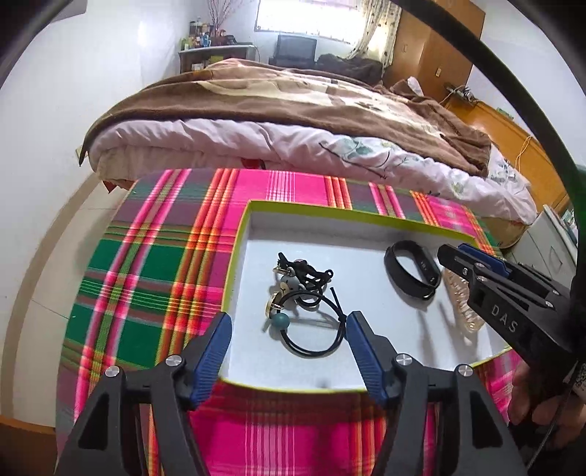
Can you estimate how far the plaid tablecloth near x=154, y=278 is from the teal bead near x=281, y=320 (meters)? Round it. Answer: Approximately 0.12 m.
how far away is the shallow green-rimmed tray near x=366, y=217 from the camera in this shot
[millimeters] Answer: Estimated at 208 mm.
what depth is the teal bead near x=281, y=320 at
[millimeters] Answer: Close to 154 mm.
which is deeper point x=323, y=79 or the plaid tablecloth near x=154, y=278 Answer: It would be point x=323, y=79.
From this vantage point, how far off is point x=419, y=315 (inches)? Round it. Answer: Maybe 7 in.
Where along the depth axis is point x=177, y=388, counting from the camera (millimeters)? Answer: Its depth is about 63 mm.
